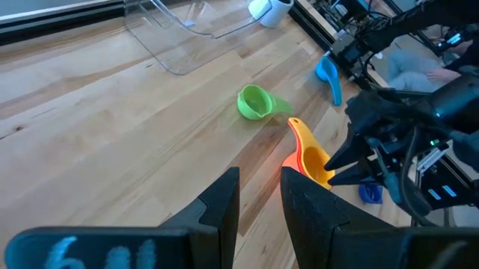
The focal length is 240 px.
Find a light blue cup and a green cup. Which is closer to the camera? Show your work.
Light blue cup: at (326, 70), depth ≈ 64.5 cm
Green cup: at (260, 104), depth ≈ 47.2 cm
Depths: 47.2 < 64.5
Closer to the camera: green cup
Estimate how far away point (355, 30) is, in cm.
70.4
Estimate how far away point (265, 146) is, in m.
0.45
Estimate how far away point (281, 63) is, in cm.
60.4
